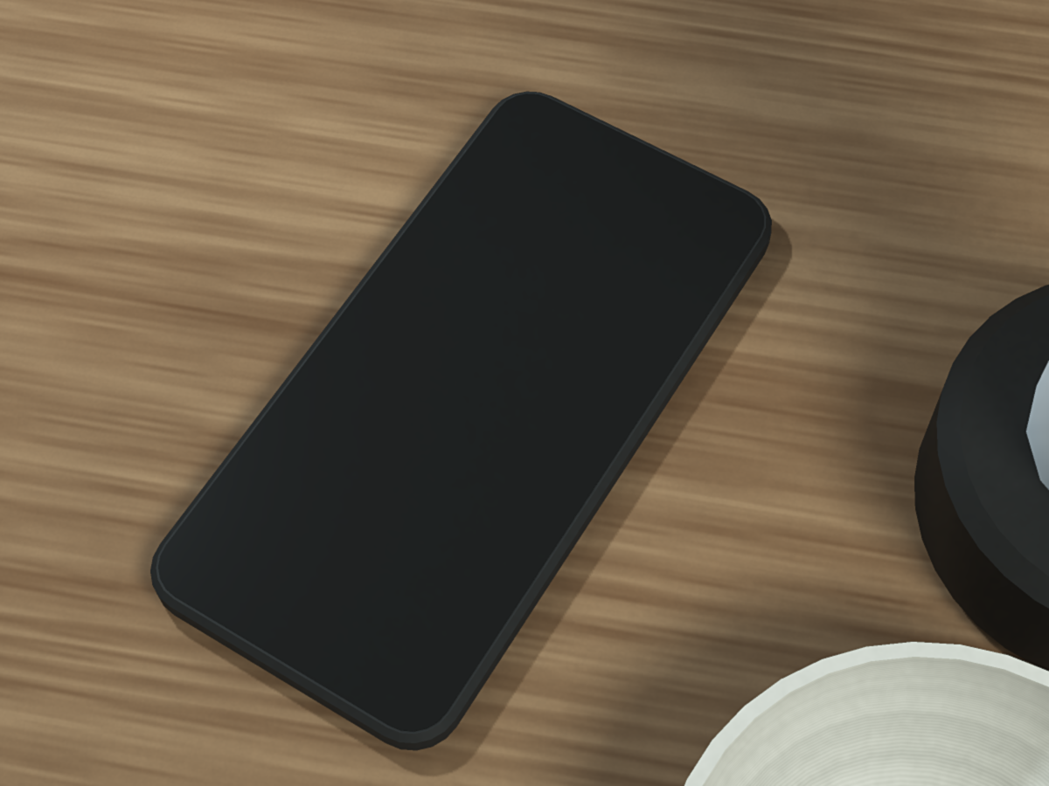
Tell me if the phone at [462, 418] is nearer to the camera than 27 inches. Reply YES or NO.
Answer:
YES
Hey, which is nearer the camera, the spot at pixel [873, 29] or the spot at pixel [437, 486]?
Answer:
spot at pixel [437, 486]
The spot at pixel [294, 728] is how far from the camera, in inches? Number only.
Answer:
15.3
